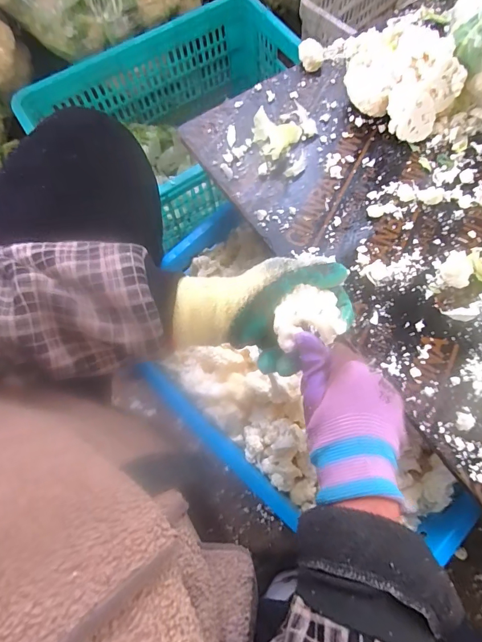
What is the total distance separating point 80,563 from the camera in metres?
0.179

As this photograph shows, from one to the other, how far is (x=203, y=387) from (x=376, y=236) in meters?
0.303

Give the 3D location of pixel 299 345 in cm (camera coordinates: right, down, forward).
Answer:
(5.0, 2.1, 32.8)

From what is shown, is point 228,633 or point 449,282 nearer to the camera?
point 228,633

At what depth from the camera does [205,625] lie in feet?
0.841

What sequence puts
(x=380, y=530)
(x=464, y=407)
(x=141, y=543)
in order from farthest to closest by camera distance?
(x=464, y=407) > (x=380, y=530) > (x=141, y=543)

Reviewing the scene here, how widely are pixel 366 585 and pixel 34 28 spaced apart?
4.262 feet

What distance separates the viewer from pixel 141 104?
2.978 ft

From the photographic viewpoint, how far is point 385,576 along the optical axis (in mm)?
248

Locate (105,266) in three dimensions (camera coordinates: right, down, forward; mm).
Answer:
(-111, -46, 324)

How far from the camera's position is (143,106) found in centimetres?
91.3

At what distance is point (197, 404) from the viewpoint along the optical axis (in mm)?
531

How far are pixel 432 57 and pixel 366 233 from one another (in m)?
0.241

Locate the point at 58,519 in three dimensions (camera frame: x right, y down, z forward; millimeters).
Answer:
(-84, 91, 186)

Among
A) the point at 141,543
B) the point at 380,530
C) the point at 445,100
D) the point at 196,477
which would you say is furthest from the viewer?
the point at 196,477

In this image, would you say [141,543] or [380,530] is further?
[380,530]

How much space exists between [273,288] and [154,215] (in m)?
0.182

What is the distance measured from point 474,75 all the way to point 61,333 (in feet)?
1.896

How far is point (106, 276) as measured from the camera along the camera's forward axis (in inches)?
12.57

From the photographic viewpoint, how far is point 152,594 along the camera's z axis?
19.1cm

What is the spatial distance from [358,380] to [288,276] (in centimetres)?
10.5

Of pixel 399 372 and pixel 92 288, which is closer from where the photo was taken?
pixel 92 288

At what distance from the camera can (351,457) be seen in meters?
0.292
